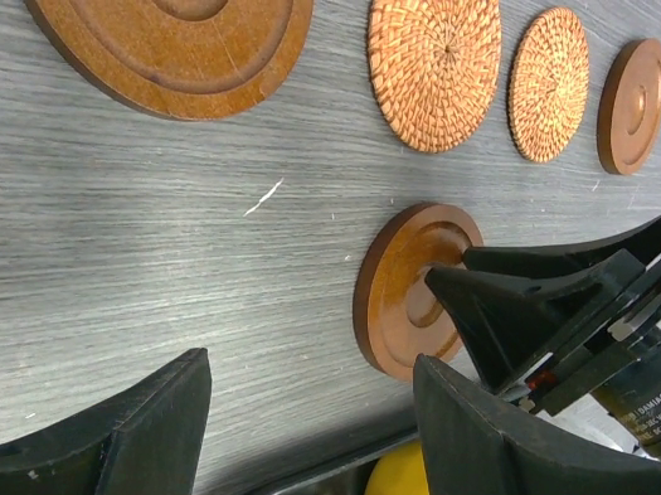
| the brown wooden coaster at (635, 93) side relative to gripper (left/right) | Right |
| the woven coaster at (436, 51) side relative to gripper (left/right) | Right |
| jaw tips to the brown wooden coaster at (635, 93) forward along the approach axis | 32 centimeters |
